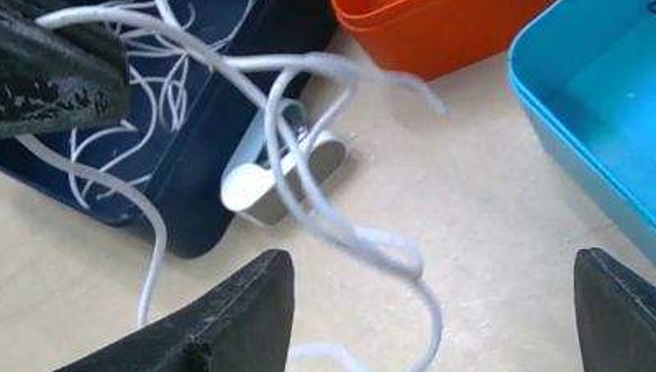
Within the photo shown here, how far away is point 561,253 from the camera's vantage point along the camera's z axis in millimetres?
302

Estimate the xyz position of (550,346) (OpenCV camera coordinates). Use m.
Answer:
(0.093, 0.068, 0.289)

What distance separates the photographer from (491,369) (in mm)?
298

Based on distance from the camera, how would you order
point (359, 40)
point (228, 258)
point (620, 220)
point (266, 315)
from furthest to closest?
point (228, 258) > point (359, 40) > point (620, 220) > point (266, 315)

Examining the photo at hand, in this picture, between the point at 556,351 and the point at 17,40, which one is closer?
the point at 17,40

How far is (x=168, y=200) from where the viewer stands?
1.195 ft

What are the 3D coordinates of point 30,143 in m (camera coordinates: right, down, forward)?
(-0.188, -0.027, 0.491)

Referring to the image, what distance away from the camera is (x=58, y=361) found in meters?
0.422

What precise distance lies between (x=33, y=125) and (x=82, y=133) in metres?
0.333

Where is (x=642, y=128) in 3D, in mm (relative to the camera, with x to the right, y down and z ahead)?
(141, -26, 303)

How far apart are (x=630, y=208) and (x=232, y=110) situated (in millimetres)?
212

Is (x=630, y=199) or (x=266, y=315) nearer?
(x=266, y=315)

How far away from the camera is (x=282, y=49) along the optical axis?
0.392 metres

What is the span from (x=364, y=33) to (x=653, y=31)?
13.7 centimetres

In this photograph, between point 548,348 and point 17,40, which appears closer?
point 17,40

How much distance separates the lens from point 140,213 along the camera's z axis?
359 millimetres

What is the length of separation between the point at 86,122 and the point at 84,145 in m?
0.328

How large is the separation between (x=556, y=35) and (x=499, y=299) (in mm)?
118

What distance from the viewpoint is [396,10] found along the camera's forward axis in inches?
12.88

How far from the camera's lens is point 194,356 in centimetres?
9.4

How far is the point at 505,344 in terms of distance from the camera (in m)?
0.299

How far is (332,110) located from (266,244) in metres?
0.080

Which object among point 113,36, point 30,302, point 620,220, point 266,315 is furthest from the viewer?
point 30,302
